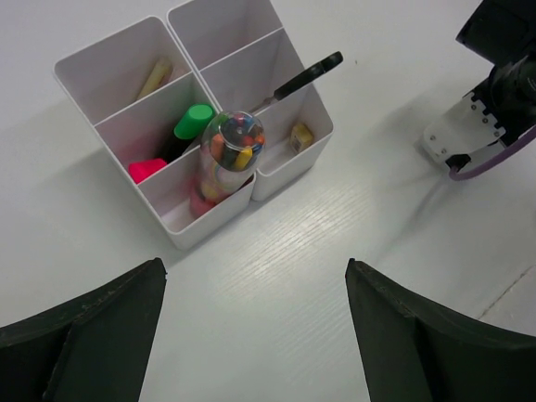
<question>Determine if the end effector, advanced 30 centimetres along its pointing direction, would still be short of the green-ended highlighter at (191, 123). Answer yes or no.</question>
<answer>no</answer>
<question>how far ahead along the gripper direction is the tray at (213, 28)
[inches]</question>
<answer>10.9 inches</answer>
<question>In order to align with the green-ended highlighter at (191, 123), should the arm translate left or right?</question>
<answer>left</answer>
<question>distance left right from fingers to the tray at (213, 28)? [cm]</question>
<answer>4.4 centimetres left</answer>
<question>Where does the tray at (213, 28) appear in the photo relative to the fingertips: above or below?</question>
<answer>above</answer>
